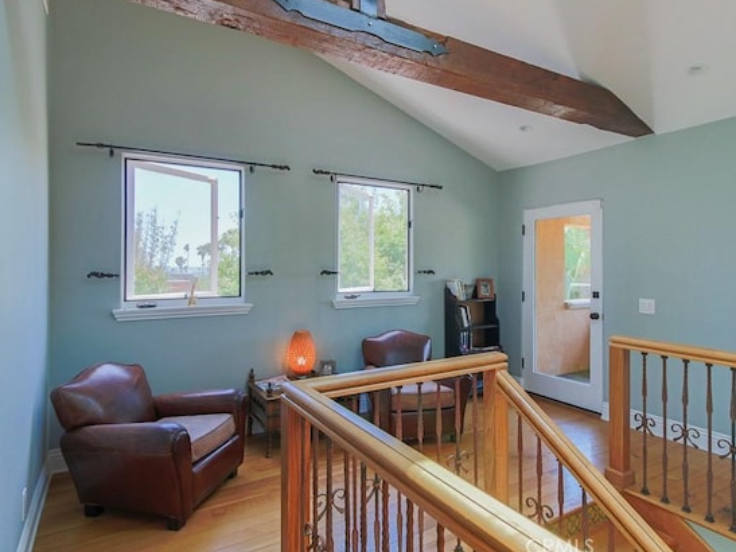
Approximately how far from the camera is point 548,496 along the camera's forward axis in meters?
2.81

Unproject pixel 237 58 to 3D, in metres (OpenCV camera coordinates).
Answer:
(-1.08, -1.81, 3.76)

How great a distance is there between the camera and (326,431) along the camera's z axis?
1.24 meters

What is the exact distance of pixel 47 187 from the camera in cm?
297

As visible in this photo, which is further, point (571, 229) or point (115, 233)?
point (571, 229)

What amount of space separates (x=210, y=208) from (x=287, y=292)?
0.95 m

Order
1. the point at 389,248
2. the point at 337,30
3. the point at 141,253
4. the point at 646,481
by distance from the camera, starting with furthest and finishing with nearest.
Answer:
the point at 389,248 → the point at 141,253 → the point at 646,481 → the point at 337,30

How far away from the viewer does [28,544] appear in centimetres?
227

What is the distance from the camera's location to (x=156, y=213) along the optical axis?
11.5 ft

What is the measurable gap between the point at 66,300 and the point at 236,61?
2262mm

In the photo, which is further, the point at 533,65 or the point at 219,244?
the point at 219,244

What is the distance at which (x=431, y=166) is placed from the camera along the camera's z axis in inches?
188

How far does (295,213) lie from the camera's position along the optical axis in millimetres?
4009

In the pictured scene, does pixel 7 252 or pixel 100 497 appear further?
pixel 100 497

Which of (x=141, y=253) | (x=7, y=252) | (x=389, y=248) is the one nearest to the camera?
(x=7, y=252)

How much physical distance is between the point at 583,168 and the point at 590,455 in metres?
2.64

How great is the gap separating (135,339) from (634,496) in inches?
140

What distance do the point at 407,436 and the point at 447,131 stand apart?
10.0ft

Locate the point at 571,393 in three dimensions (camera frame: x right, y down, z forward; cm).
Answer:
(208, 120, 454)

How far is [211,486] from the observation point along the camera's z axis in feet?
9.00

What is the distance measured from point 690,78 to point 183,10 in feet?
10.6

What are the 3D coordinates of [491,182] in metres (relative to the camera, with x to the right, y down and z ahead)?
(1.46, -1.10, 5.24)

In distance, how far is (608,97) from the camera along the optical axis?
3378 millimetres
